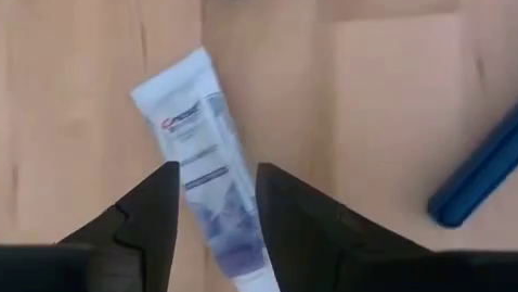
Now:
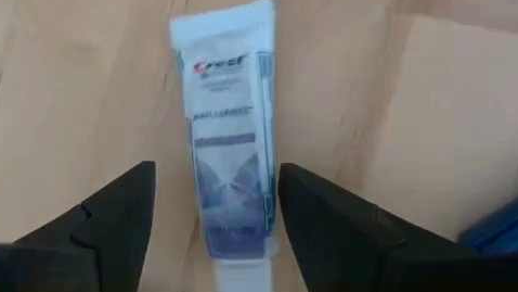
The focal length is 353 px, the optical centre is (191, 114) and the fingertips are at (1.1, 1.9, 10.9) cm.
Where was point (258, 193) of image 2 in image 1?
[245, 213]
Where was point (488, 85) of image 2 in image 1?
[415, 67]
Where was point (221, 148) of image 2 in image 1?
[205, 185]
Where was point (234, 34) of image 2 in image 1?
[184, 86]
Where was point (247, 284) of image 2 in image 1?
out of view
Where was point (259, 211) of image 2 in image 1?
[250, 228]
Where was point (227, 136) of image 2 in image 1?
[206, 174]
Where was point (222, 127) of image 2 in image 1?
[200, 168]
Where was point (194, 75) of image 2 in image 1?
[164, 131]
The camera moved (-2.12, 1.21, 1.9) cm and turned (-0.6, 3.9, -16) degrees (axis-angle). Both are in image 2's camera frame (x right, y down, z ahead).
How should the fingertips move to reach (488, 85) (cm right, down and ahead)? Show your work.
Same point in image 1: (415, 67)
Lens distortion: small
Without the rotation = (415, 67) rotated by (0.6, -3.9, 16) degrees = (388, 123)
Parallax in x = 388 - 488 = -100 px
Pixels from centre = 388 - 191 = 197 px
Depth = (focal length * move right - pixels from centre * move ahead) / parallax = (353 * (-2.12) - 197 * 1.9) / (-100) = (-748.36 - 374.3) / (-100) = -1122.66 / (-100) = 11.2 cm
Right of the camera: about 9.6 cm
Down from the camera: about -1.0 cm
Offset = (right, down, depth) - fingertips = (9.6, -1.0, 11.2) - (1.1, 1.9, 10.9) = (8.5, -2.9, 0.3) cm
Between the fingers? no
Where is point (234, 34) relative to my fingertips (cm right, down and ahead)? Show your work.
Same point in image 1: (184, 86)
Lens distortion: small
Without the rotation = (184, 86) rotated by (0.6, -3.9, 16) degrees = (169, 78)
Parallax in x = 169 - 234 = -65 px
Pixels from centre = 169 - 191 = -22 px
Depth = (focal length * move right - pixels from centre * move ahead) / parallax = (353 * (-2.12) - (-22) * 1.9) / (-65) = (-748.36 - (-41.8)) / (-65) = -706.56 / (-65) = 10.9 cm
Right of the camera = (x - centre x) * depth / focal length = (234 - 191) * 10.9 / 353 = 1.3 cm
Down from the camera = (y - centre y) * depth / focal length = (34 - 114) * 10.9 / 353 = -2.5 cm
Offset = (right, down, depth) - fingertips = (1.3, -2.5, 10.9) - (1.1, 1.9, 10.9) = (0.2, -4.4, 0.0) cm
Between the fingers? no
